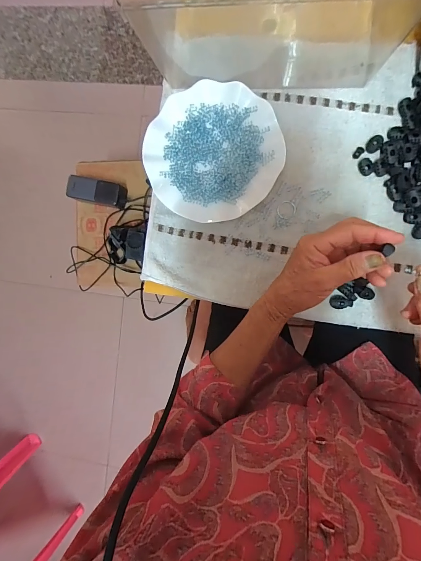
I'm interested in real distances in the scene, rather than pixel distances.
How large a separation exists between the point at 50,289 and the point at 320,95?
1.321 m

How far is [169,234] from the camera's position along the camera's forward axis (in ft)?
1.373

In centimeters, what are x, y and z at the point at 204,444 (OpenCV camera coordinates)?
(-0.6, 16.7, 29.0)

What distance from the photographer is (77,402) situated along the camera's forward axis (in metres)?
1.281

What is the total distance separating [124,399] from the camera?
976mm

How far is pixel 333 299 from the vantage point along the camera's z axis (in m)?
0.388

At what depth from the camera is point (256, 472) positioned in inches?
10.96

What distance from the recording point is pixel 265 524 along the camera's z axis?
0.759ft

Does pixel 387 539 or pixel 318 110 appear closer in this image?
pixel 387 539

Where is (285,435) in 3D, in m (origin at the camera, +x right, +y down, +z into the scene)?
(0.084, 0.172, 0.317)

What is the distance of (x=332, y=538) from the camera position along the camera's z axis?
213mm

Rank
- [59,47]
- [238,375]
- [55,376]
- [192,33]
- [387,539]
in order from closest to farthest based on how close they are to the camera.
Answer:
[387,539], [238,375], [192,33], [59,47], [55,376]

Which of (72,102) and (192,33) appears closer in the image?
(192,33)

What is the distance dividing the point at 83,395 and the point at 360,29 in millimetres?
1476

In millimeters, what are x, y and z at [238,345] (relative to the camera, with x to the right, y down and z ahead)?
(35, 80, 352)

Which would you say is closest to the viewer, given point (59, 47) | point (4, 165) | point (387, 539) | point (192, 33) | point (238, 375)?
point (387, 539)

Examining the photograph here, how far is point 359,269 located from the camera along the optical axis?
0.286 metres

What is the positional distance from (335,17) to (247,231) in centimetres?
29.8

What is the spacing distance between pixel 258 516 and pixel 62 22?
1393 millimetres

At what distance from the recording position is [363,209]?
38.4 cm

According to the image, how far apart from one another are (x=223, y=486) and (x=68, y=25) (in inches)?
52.86

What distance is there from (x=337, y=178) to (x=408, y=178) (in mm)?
83

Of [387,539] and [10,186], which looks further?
[10,186]
